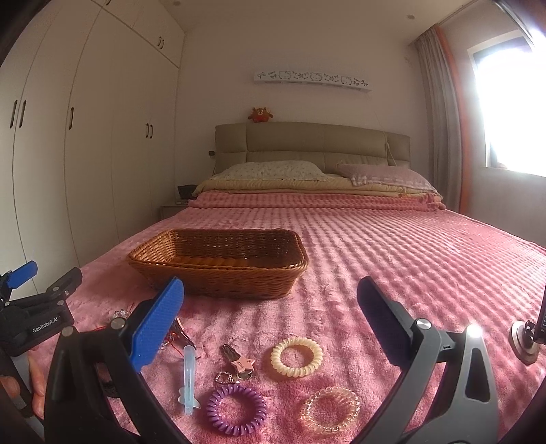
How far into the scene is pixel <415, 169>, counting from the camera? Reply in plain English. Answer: The camera sees pixel <415, 169> at a depth of 1.900 m.
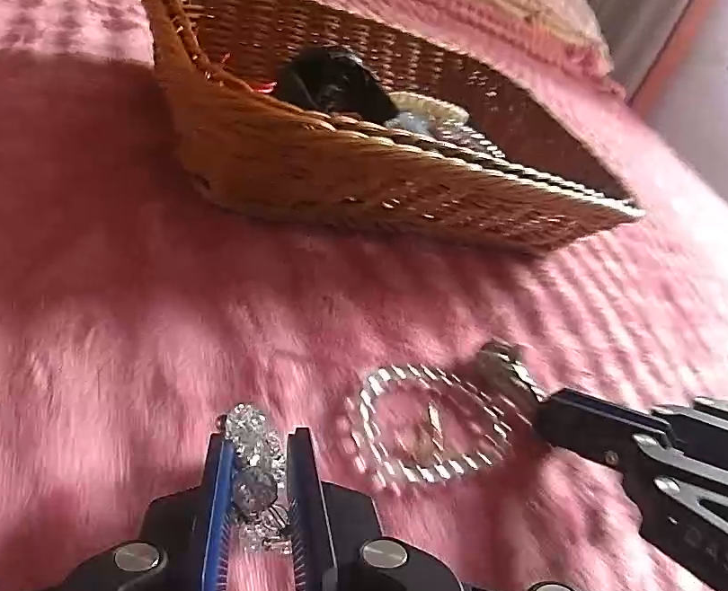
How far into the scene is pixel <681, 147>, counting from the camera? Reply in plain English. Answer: The camera sees pixel <681, 147> at a depth of 1.949 m.
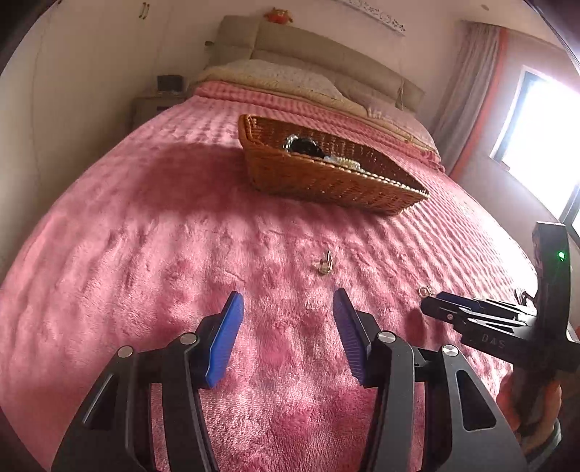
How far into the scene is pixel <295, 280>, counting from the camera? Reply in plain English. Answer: The camera sees pixel <295, 280> at a depth of 0.176 m.
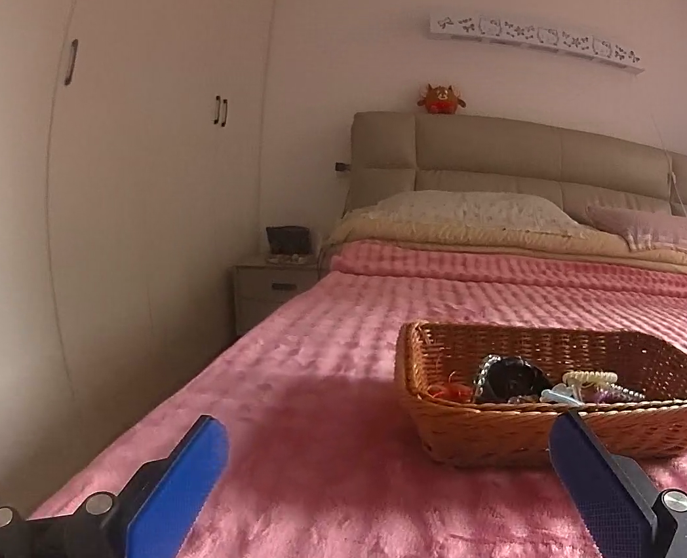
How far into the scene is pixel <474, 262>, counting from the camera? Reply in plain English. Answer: The camera sees pixel <474, 262> at a depth of 1.062 m.
